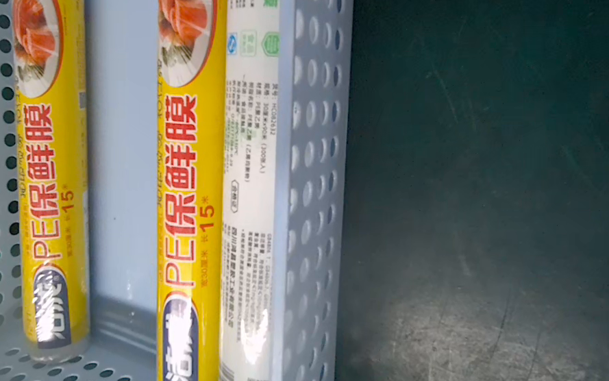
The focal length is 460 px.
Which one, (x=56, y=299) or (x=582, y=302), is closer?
(x=582, y=302)

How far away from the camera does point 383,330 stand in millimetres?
235

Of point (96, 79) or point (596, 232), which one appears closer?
point (596, 232)

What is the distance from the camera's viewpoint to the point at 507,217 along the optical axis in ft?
0.676

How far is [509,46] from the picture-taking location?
0.648ft

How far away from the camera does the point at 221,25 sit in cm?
21.1

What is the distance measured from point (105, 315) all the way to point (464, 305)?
232 mm

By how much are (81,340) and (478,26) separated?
289 mm

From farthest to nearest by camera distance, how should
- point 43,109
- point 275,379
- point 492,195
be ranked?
1. point 43,109
2. point 492,195
3. point 275,379

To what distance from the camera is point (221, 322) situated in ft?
0.717

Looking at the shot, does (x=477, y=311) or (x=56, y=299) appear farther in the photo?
(x=56, y=299)

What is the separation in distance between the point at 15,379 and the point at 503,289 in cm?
28.3

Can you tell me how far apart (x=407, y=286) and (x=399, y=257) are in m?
0.013

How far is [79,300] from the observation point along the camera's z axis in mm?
291

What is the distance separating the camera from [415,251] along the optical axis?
8.79 inches

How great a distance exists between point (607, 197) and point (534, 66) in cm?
5.6

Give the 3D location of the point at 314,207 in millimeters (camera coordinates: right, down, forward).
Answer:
(3, 6, 192)

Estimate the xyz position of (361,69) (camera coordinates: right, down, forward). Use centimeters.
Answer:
(2.6, -5.4, 22.2)

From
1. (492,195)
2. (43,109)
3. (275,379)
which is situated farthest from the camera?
(43,109)

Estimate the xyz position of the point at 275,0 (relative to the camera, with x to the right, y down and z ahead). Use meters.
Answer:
(-0.012, -0.071, 0.183)

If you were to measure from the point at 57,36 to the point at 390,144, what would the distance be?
0.199 m

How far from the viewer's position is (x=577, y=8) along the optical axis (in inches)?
7.35

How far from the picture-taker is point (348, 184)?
232mm
